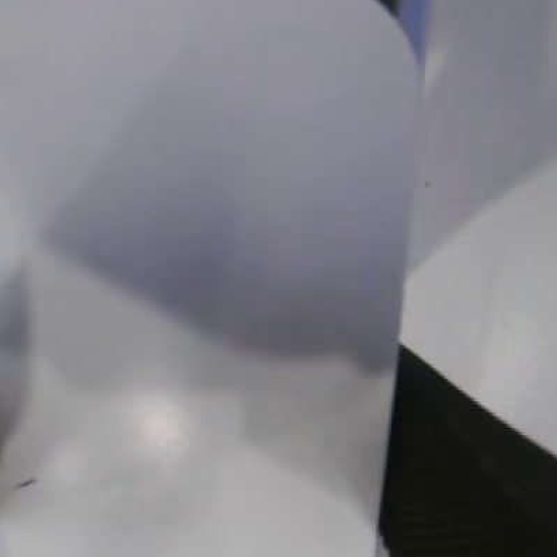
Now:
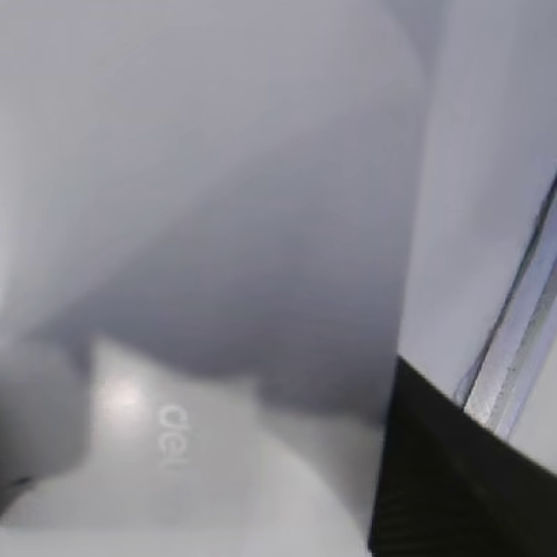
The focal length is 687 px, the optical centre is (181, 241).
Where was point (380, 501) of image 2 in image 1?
on the gripper
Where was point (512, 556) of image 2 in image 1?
on the gripper
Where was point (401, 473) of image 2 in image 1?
on the gripper
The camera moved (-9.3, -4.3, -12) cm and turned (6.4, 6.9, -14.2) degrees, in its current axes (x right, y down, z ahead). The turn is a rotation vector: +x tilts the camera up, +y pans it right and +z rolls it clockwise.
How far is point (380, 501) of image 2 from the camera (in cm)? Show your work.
Match in image 1: it moves with the camera, so can't triangulate
Depth by eye ≈ 10.2 cm
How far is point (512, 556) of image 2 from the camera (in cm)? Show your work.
Match in image 1: it moves with the camera, so can't triangulate
Depth by eye ≈ 6.4 cm
